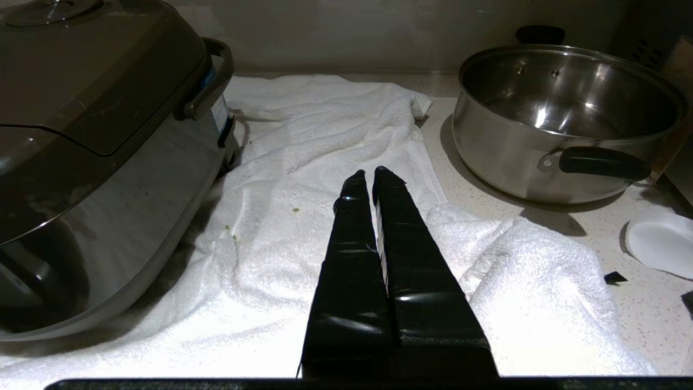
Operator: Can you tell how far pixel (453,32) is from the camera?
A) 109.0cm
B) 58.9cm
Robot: B
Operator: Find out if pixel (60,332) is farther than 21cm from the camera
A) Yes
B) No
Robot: A
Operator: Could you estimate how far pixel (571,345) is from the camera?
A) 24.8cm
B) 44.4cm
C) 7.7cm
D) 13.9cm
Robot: A
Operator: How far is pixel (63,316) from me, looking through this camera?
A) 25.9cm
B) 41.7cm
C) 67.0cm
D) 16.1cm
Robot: A
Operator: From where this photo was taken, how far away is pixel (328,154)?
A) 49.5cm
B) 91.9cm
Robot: A
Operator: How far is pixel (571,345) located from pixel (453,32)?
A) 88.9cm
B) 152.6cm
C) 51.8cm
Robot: C
